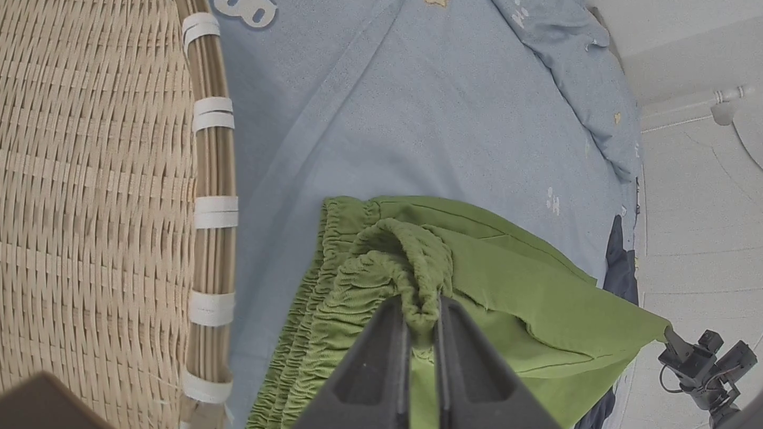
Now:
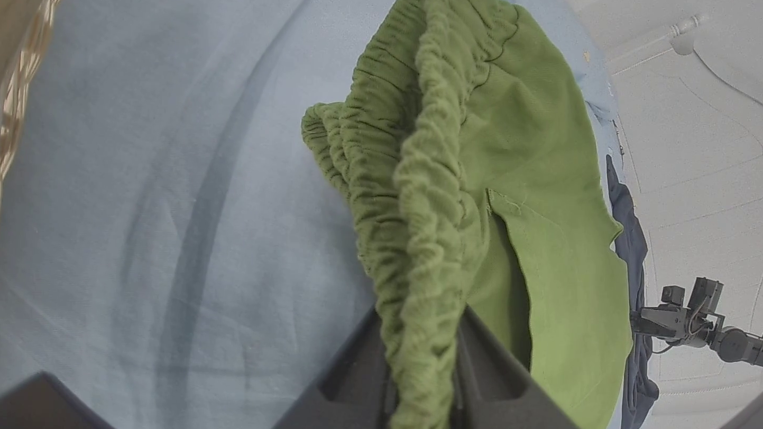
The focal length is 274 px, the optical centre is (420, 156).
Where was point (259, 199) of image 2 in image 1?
[297, 264]
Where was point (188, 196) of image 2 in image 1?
[250, 259]
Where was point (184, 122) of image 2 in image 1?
[250, 208]
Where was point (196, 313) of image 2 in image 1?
[247, 331]
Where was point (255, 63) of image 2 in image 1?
[303, 159]
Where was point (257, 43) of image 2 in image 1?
[306, 141]
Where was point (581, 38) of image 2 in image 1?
[615, 100]
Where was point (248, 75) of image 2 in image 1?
[297, 170]
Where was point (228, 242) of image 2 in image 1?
[273, 290]
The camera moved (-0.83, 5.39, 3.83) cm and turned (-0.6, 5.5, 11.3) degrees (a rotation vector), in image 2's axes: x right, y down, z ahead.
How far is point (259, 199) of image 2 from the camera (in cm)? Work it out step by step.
In image 1: (297, 264)
Lens distortion: too large to triangulate
Depth ≈ 9.0 cm
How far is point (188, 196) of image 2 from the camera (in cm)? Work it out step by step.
In image 1: (250, 259)
Lens distortion: too large to triangulate
Depth ≈ 7.2 cm
